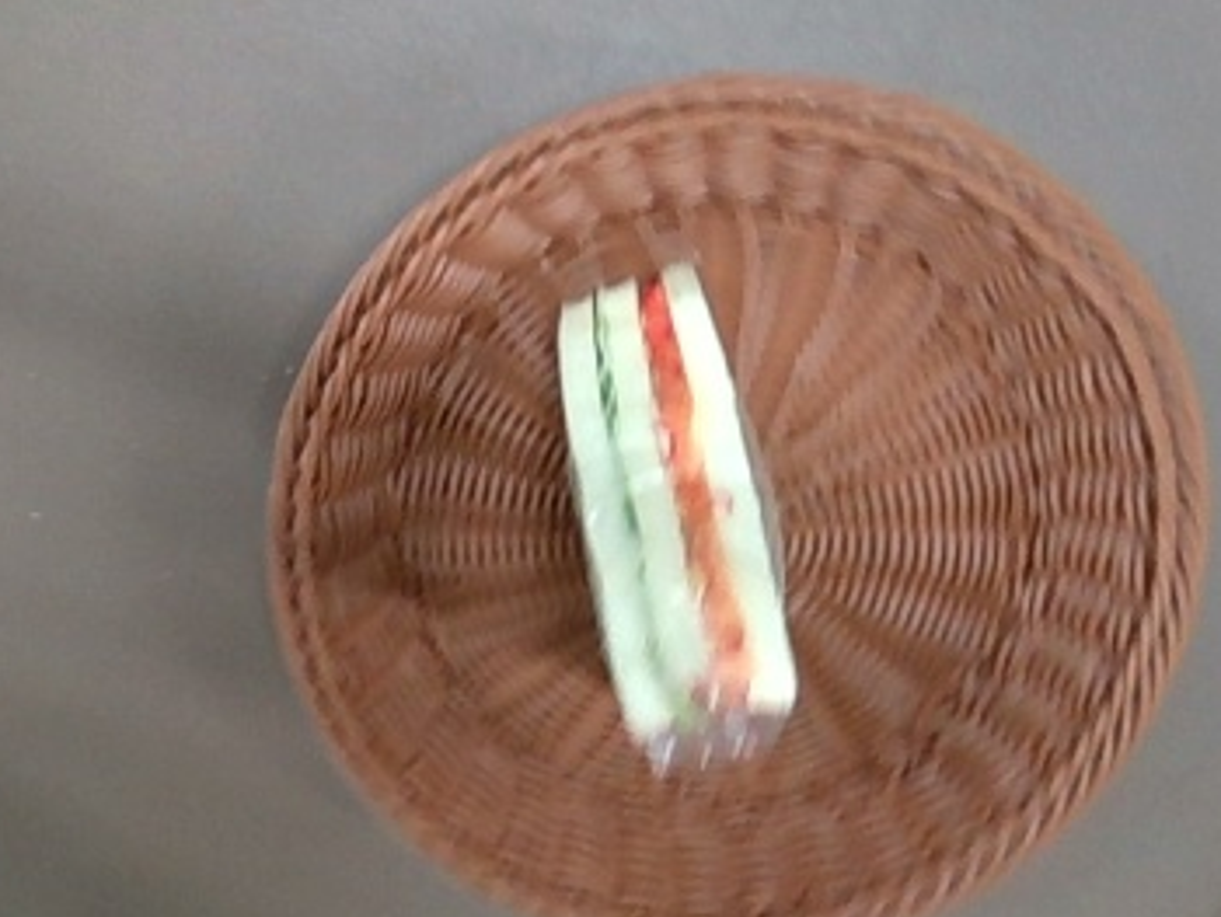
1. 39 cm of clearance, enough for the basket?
Yes
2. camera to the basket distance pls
44.4 cm
